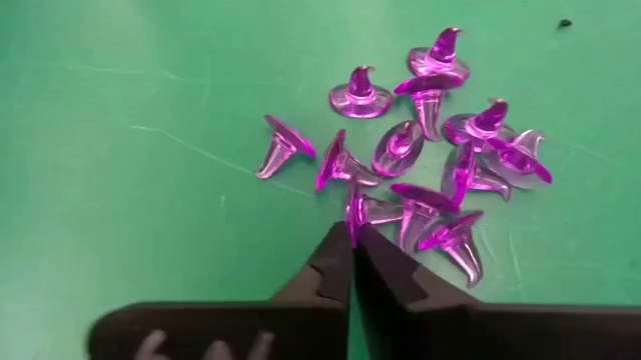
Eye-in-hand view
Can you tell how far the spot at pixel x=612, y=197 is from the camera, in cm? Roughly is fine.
11 cm
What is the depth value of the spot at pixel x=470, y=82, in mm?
127 mm
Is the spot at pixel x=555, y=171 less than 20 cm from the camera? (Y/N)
Y
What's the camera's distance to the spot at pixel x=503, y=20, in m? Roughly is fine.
0.13 m
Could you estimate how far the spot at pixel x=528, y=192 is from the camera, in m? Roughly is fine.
0.11 m
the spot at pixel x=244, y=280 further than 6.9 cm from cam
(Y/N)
Y
